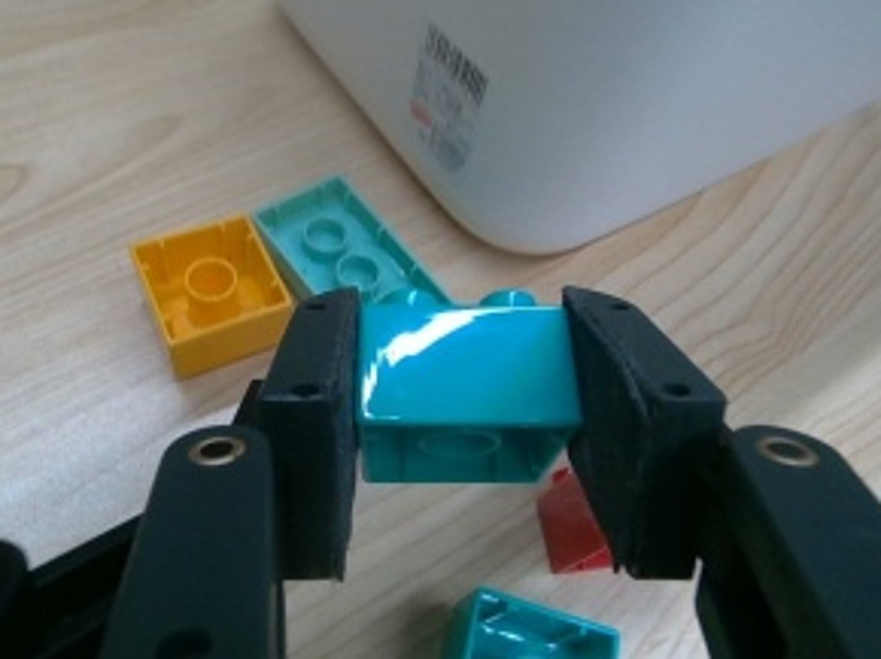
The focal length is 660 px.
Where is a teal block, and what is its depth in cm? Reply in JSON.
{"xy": [508, 633], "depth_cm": 13.8}
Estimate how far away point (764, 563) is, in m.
0.06
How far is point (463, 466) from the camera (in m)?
0.10
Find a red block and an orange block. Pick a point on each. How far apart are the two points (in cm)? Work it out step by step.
Red block: pixel (572, 529), depth ≈ 15.7 cm
Orange block: pixel (208, 277), depth ≈ 16.9 cm
Gap across the image ≈ 10.9 cm
Depth gap = 16.9 − 15.7 = 1.2 cm
Distance = √(gap across the image² + depth gap²) = √(10.9² + 1.2²) = 11.0 cm
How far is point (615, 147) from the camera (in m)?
0.16
